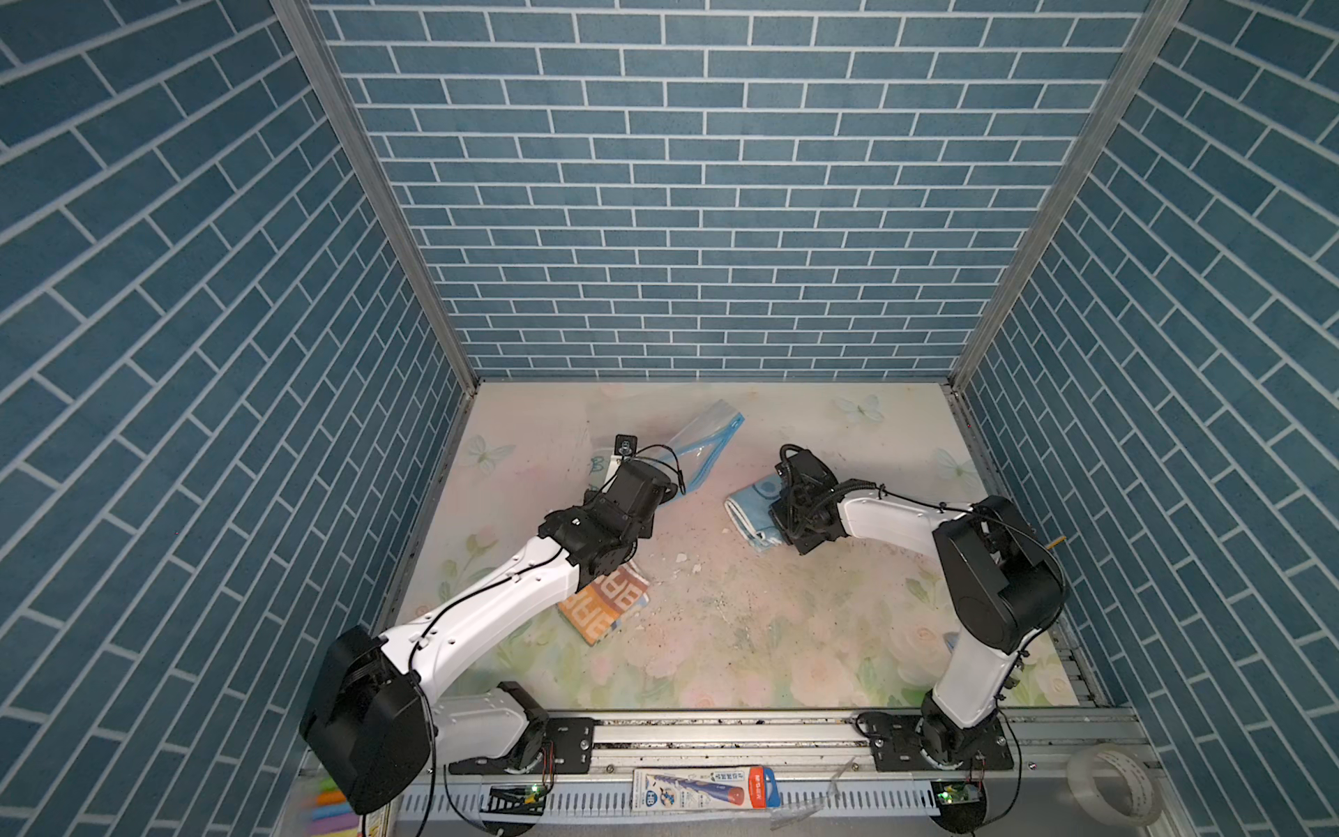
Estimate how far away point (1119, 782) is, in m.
0.731
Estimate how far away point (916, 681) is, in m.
0.817
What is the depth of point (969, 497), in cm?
104.8
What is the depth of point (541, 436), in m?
1.126
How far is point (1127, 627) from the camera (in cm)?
79.1
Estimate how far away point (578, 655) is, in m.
0.837
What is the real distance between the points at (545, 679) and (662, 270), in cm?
77.0
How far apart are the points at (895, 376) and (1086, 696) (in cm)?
73.3
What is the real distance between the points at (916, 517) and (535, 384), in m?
0.941
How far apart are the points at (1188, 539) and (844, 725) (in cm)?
54.2
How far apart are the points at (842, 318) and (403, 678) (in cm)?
101.3
